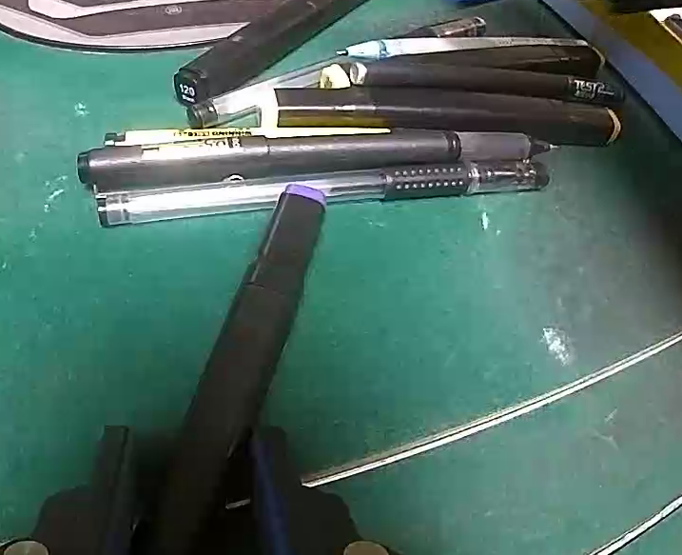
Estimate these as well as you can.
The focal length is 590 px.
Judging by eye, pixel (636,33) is 0.240 meters from the camera.
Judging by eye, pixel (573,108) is 0.215 meters from the camera.
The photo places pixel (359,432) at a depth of 0.138 meters.
